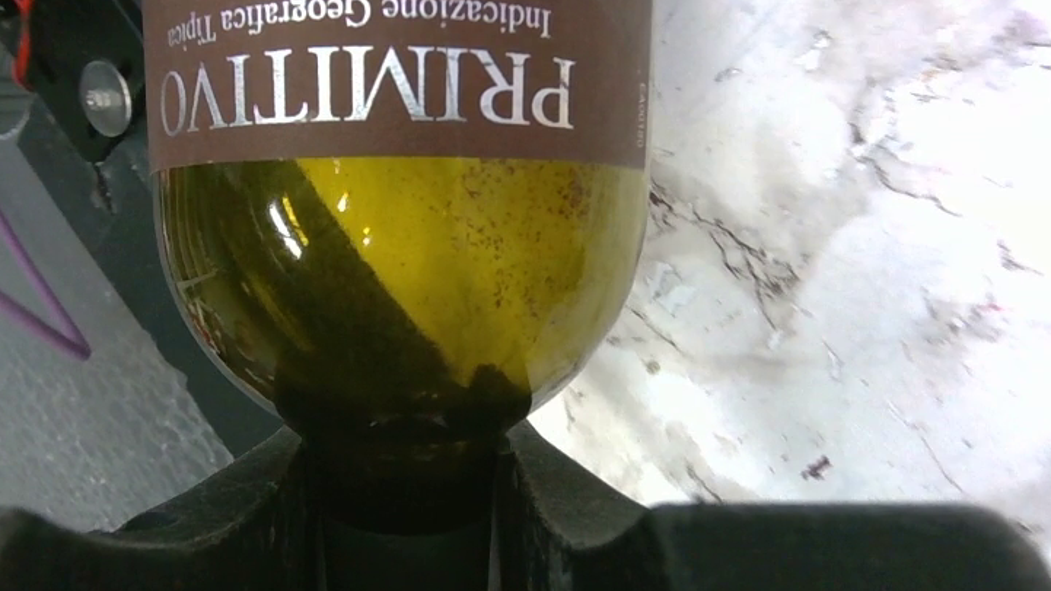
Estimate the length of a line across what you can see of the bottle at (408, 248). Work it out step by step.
Physical span: about 7.8 cm
Edge pixels: (161, 248), (639, 248)
Span in the image = 639 - 161 = 478 px
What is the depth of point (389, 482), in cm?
10.4
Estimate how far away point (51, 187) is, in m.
0.305
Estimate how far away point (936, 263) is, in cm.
15.3
